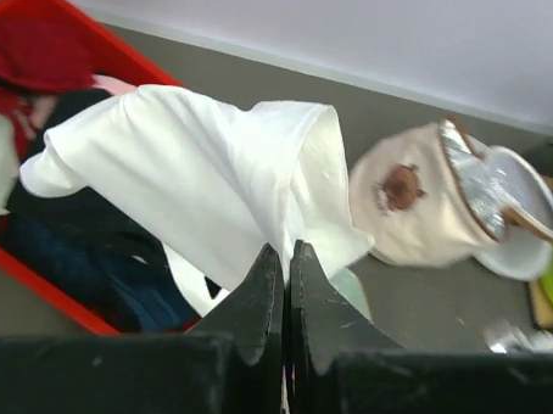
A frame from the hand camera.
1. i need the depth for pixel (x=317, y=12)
Roughly 27.3 inches.
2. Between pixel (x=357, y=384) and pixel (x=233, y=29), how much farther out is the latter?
Roughly 27.0 inches.
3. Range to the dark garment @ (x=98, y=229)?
Roughly 17.8 inches.
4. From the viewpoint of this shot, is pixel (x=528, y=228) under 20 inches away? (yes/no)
No.
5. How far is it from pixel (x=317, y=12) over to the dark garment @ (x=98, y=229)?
Roughly 17.8 inches.
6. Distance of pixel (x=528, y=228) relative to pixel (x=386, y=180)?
Roughly 7.8 inches.
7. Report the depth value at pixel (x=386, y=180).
Roughly 25.5 inches.
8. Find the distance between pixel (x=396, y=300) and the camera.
Roughly 26.4 inches.
